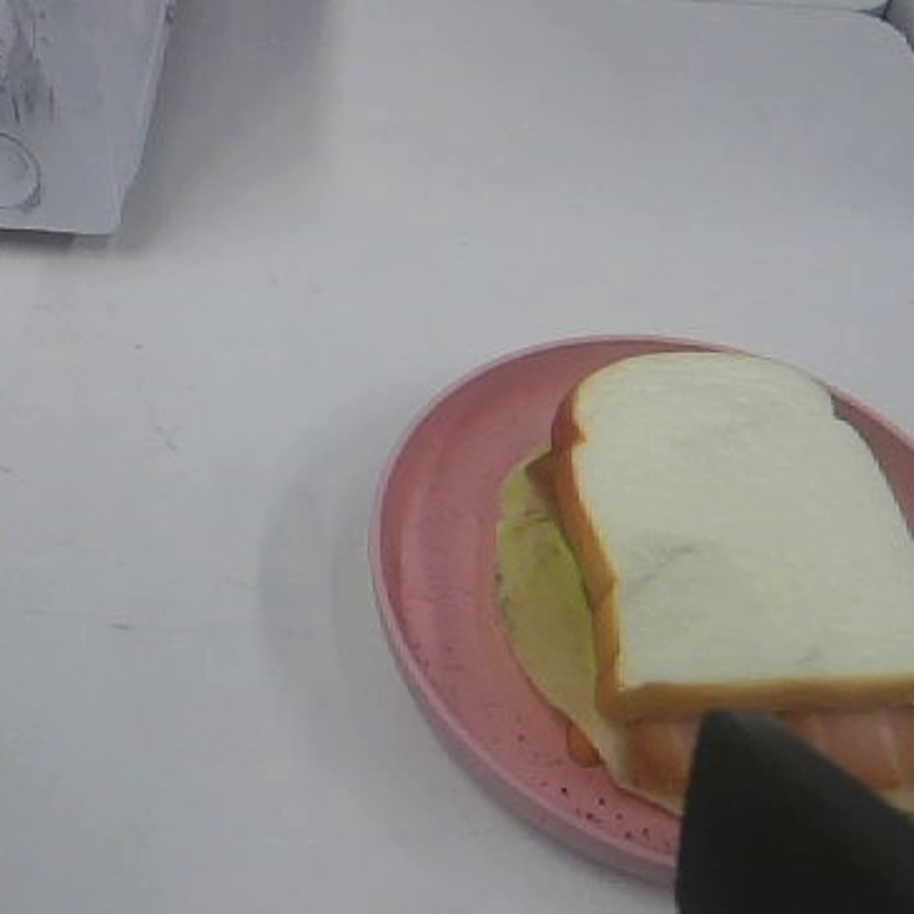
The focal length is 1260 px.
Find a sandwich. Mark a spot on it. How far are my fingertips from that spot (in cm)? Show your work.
Where the fingertips would meet: pixel (328, 808), depth ≈ 12.0 cm
Sandwich: pixel (706, 545), depth ≈ 38.7 cm
Ahead = object depth - fingertip depth = 38.7 - 12.0 = 26.7 cm
Right of the fingertips ≈ 11.6 cm
Down from the fingertips ≈ -1.2 cm
Distance = √(ahead² + right² + down²) = √(26.7² + 11.6² + (-1.2)²) = 29.1 cm
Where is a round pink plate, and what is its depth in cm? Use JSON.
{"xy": [487, 424], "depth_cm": 45.9}
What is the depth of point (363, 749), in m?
0.393
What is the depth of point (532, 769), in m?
0.390
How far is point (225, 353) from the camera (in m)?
0.498
